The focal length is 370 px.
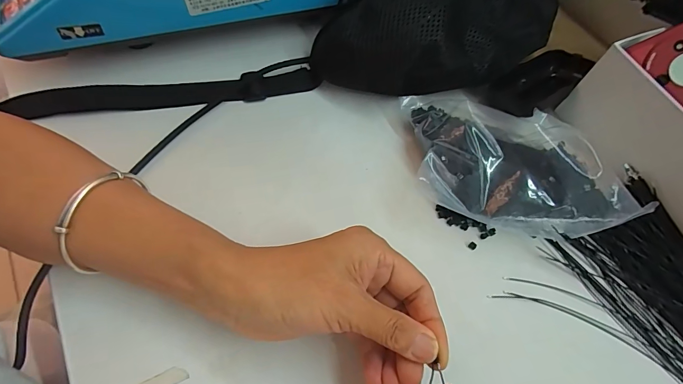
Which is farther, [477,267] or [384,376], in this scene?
[477,267]

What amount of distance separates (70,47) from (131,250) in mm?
195

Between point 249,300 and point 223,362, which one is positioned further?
point 223,362

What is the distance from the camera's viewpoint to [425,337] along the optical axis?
0.20 metres

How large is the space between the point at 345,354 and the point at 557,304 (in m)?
0.16

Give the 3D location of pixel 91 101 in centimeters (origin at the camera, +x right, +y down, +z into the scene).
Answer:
(-21.1, -7.7, 31.0)

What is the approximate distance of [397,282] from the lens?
0.698ft

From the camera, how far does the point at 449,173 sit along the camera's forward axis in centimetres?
27.9

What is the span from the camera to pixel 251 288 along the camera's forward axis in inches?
7.37

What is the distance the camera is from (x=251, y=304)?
18.8cm

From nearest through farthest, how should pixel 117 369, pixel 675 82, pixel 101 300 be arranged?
pixel 117 369 → pixel 101 300 → pixel 675 82

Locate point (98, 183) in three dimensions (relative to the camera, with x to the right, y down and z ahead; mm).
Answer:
(-145, -5, 219)

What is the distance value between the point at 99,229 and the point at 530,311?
28.0 cm

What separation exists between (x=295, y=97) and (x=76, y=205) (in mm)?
194

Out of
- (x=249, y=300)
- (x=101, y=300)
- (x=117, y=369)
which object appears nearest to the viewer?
(x=249, y=300)

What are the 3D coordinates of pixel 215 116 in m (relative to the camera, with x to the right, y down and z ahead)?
(-0.107, -0.064, 0.313)

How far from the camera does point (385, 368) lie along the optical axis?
0.20 metres

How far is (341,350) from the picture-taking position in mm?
237

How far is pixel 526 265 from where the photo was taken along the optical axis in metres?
0.28

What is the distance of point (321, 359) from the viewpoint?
0.23 m

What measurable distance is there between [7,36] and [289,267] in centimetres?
27.4

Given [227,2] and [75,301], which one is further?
[227,2]

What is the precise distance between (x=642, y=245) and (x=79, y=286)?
0.41m
